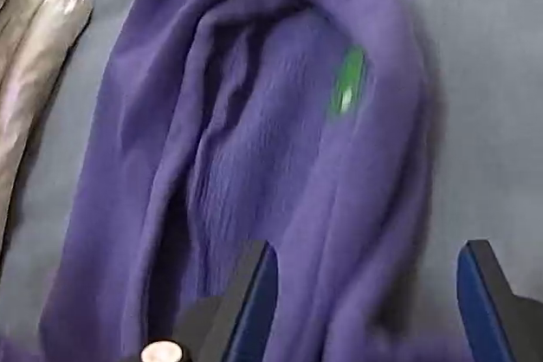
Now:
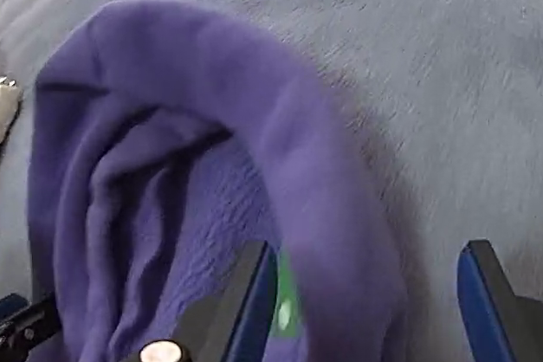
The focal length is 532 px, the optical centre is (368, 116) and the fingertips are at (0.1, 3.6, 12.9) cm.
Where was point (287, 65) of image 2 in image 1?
out of view
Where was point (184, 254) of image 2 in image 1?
[265, 83]
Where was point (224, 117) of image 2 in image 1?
out of view
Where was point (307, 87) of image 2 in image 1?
out of view
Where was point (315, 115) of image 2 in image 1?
out of view
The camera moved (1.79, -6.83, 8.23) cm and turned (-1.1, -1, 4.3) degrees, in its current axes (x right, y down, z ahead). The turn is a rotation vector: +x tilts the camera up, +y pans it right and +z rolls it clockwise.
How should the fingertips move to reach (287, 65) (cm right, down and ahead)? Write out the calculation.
Same point in image 1: out of view, so can't triangulate
Depth ≈ 16.1 cm
Right of the camera = (x - centre x) · depth / focal length = (287 - 368) · 16.1 / 532 = -2.5 cm
Down from the camera = (y - centre y) · depth / focal length = (65 - 116) · 16.1 / 532 = -1.5 cm
From the fingertips = (right, down, depth) - fingertips = (-2.5, -1.5, 16.1) - (0.1, 3.6, 12.9) = (-2.6, -5.1, 3.2) cm
Would closing now pinch that exact spot? no
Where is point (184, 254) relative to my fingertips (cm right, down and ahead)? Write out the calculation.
Same point in image 1: (265, 83)
Lens distortion: noticeable, but triangulation still works here
Without the rotation = (265, 83) rotated by (1.1, 1, -4.3) degrees = (272, 80)
Parallax in y = 80 - 254 = -174 px
Pixels from centre = 80 - 116 = -36 px
Depth = (focal length · move down - pixels from centre · move ahead) / parallax = (532 · (-6.83) - (-36) · 8.23) / (-174) = (-3633.56 - (-296.28)) / (-174) = -3337.28 / (-174) = 19.2 cm
Right of the camera ≈ -7.1 cm
Down from the camera ≈ 5.3 cm
From the fingertips = (right, down, depth) - fingertips = (-7.1, 5.3, 19.2) - (0.1, 3.6, 12.9) = (-7.2, 1.7, 6.3) cm
Would closing now pinch that exact spot? no
